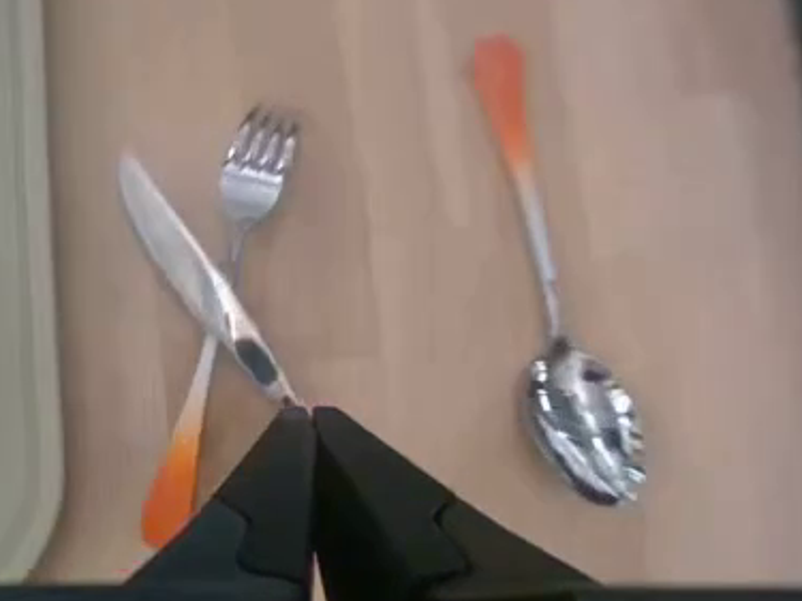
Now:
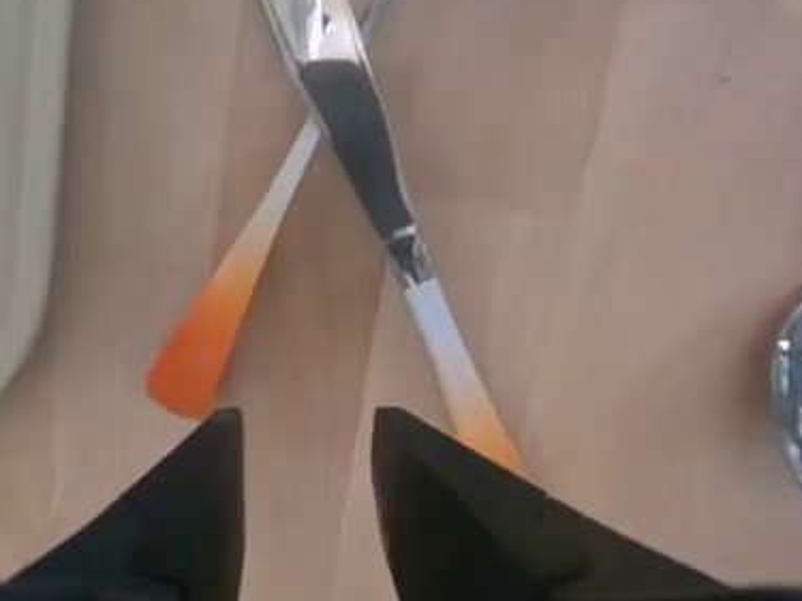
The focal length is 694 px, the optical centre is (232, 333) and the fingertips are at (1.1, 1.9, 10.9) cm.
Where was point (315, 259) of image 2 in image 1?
[232, 416]
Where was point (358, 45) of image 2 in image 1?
[235, 299]
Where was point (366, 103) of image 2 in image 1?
[246, 326]
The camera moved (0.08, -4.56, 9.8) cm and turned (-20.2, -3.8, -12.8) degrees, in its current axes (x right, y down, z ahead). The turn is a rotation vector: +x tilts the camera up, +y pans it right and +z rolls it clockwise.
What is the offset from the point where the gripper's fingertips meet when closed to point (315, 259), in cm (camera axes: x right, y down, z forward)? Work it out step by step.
Match in image 1: (232, 416)
Lens distortion: small
With the camera's turn undone = (232, 416) rotated by (20.2, 3.8, 12.8) degrees = (288, 173)
Parallax in y = 173 - 259 = -86 px
Pixels from centre = 173 - 333 = -160 px
Depth = (focal length · move down - pixels from centre · move ahead) / parallax = (694 · (-4.56) - (-160) · 9.8) / (-86) = (-3164.64 - (-1568)) / (-86) = -1596.64 / (-86) = 18.6 cm
Right of the camera = (x - centre x) · depth / focal length = (315 - 232) · 18.6 / 694 = 2.2 cm
Down from the camera = (y - centre y) · depth / focal length = (259 - 333) · 18.6 / 694 = -2.0 cm
Offset = (right, down, depth) - fingertips = (2.2, -2.0, 18.6) - (1.1, 1.9, 10.9) = (1.1, -3.9, 7.7) cm
Between the fingers? no
